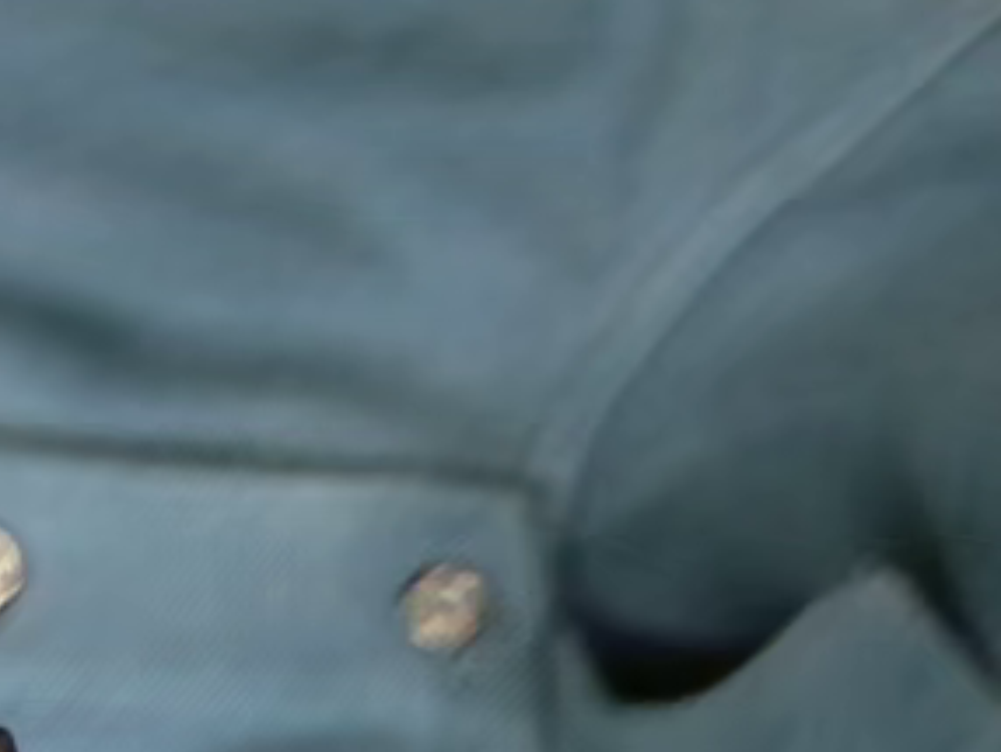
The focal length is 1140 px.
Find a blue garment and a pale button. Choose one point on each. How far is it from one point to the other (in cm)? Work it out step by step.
Blue garment: at (302, 173), depth ≈ 19.6 cm
Pale button: at (442, 596), depth ≈ 19.9 cm
Offset in the image plane ≈ 7.7 cm
Depth offset = 19.9 - 19.6 = 0.3 cm
Distance = √(offset in the image plane² + depth offset²) = √(7.7² + 0.3²) = 7.7 cm
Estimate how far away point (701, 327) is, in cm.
19.7
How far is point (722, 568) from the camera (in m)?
0.200
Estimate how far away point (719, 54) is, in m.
0.188
